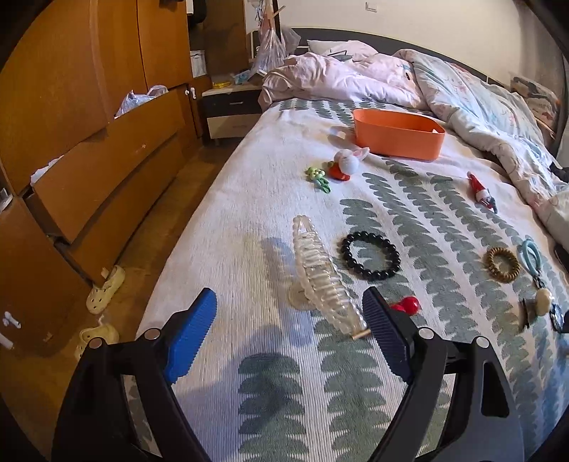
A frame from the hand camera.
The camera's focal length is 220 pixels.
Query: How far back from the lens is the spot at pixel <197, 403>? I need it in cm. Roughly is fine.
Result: 12
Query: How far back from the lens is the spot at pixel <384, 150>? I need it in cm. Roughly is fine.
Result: 38
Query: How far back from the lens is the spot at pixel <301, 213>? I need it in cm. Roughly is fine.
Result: 26
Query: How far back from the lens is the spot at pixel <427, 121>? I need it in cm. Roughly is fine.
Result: 39
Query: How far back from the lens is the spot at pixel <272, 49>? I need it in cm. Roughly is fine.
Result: 92
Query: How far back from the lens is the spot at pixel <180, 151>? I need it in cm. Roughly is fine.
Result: 102
